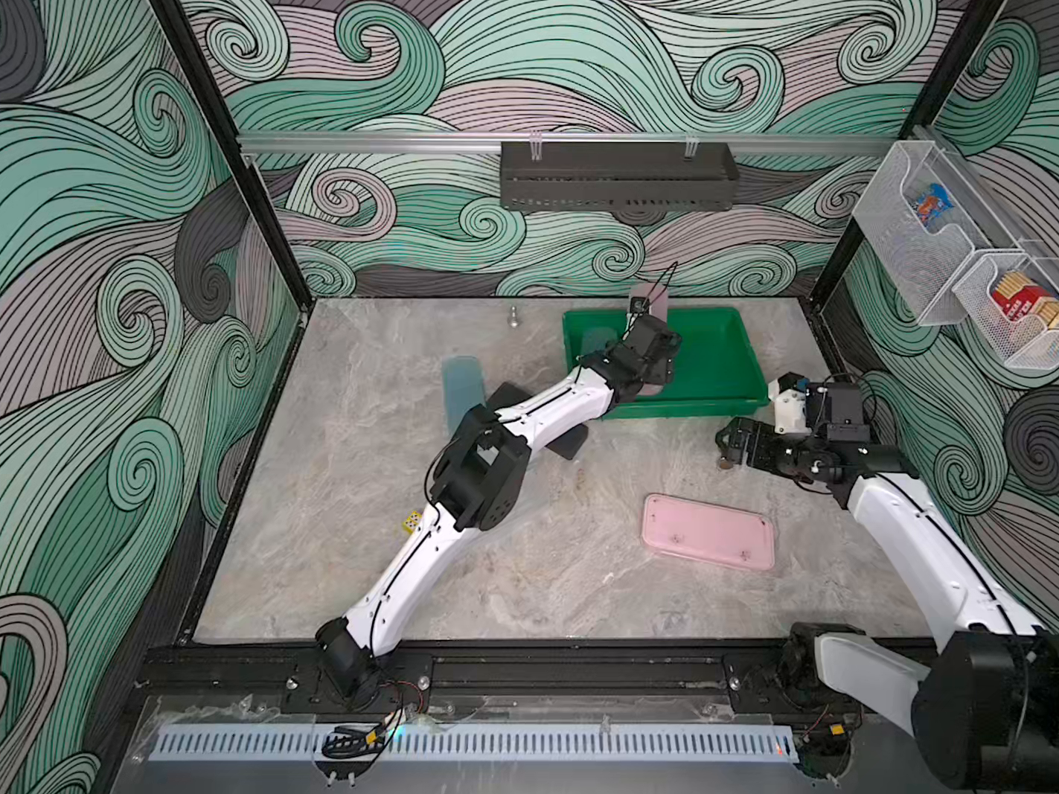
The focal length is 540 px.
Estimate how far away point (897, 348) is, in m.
1.02
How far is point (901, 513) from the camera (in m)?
0.52
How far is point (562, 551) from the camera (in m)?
0.87
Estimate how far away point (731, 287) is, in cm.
126.3
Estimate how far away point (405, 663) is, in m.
0.76
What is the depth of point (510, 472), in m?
0.61
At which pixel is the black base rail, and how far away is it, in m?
(745, 675), 0.727 m
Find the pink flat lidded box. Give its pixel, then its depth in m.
(671, 524), 0.876 m
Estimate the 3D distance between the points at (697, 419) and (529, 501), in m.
0.36
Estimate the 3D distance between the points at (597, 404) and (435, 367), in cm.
48.7
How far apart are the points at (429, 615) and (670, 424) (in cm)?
53.1
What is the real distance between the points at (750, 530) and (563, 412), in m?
0.42
